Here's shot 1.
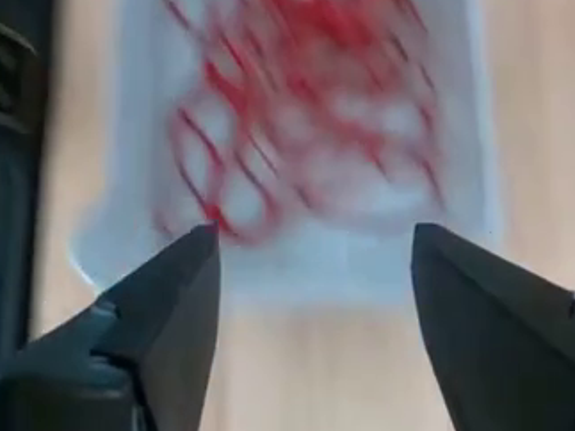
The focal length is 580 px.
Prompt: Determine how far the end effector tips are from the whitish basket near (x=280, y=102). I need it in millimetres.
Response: 165 millimetres

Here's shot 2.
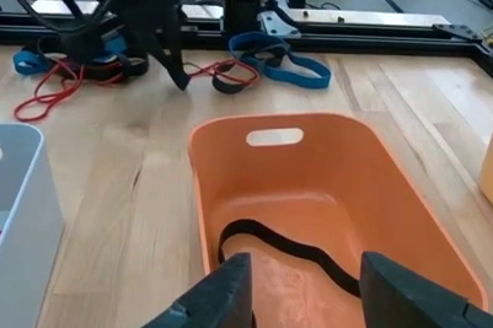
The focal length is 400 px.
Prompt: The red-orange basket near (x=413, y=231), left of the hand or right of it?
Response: Right

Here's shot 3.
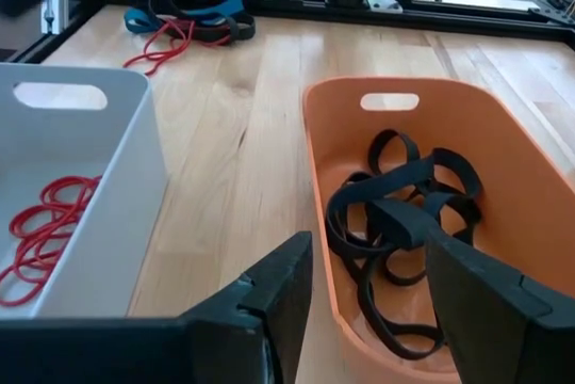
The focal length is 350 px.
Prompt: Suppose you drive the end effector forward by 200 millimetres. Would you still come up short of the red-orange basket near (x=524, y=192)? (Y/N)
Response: N

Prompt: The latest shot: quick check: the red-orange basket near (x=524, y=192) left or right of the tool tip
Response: Right

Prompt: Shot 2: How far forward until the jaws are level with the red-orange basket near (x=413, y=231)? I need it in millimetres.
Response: 142 millimetres

